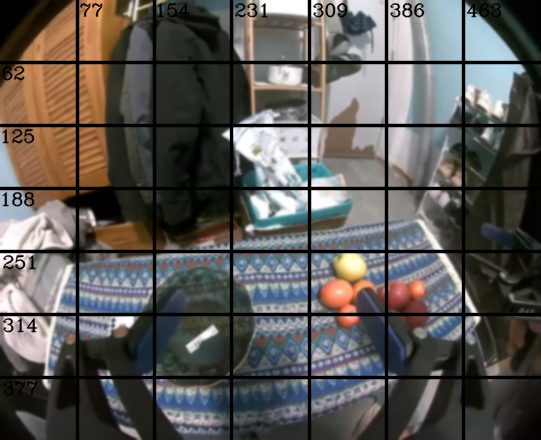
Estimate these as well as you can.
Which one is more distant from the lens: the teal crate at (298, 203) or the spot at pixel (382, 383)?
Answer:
Checking the teal crate at (298, 203) against the spot at pixel (382, 383), the farther from the camera turns out to be the teal crate at (298, 203).
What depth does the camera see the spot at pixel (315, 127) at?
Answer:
The spot at pixel (315, 127) has a depth from the camera of 29.8 inches.
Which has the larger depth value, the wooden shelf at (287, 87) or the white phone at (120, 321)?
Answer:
Out of the wooden shelf at (287, 87) and the white phone at (120, 321), the one further from the camera is the wooden shelf.
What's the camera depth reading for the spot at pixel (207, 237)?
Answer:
Measured from the camera, the spot at pixel (207, 237) is 34.3 inches away.
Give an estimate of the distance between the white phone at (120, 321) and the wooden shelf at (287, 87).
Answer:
The distance separating the white phone at (120, 321) and the wooden shelf at (287, 87) is roughly 36.4 inches.
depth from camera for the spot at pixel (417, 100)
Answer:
Relative to the camera, the spot at pixel (417, 100) sits at a depth of 44.6 inches.
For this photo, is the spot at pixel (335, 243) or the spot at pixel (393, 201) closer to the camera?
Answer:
Of the spot at pixel (335, 243) and the spot at pixel (393, 201), the lower depth value goes to the spot at pixel (335, 243).
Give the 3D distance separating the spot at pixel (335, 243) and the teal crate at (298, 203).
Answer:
Measured in 3D, the distance from the spot at pixel (335, 243) to the teal crate at (298, 203) is 9.2 inches.
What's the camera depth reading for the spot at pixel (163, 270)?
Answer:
Seen from the camera, the spot at pixel (163, 270) lies at a depth of 17.7 inches.
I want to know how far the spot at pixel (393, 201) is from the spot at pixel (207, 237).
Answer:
From the spot at pixel (393, 201) to the spot at pixel (207, 237) it is 50.1 inches.
